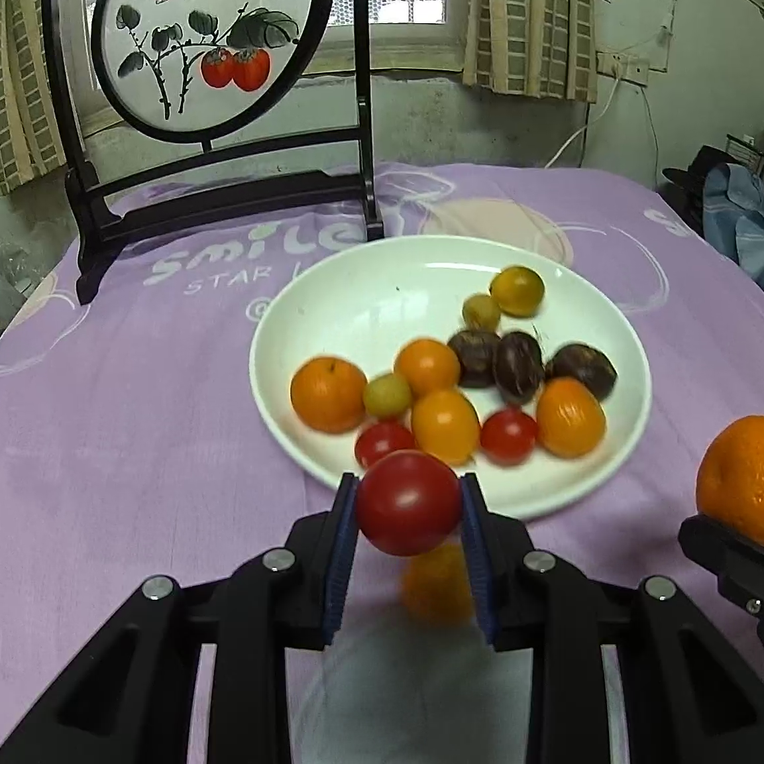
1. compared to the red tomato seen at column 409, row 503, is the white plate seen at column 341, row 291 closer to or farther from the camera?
farther
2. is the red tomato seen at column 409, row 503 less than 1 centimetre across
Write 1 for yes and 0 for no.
0
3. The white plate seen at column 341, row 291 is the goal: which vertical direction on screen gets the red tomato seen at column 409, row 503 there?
up
